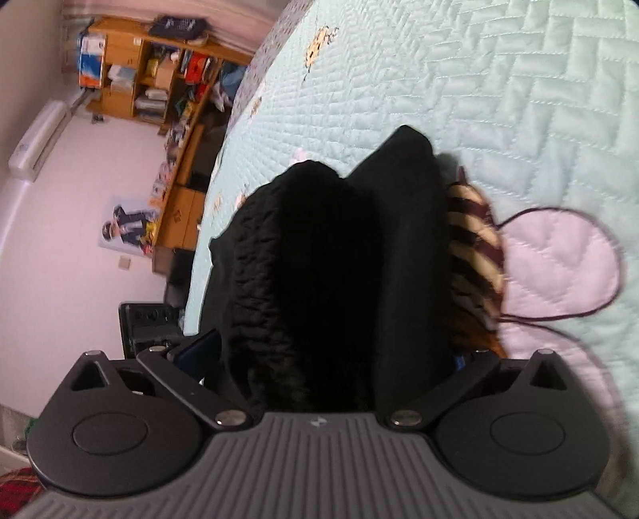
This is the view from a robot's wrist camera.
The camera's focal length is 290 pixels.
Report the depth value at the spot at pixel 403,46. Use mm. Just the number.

210

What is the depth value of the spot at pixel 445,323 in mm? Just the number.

106

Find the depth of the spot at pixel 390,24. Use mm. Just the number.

233

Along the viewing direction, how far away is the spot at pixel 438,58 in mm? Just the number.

168

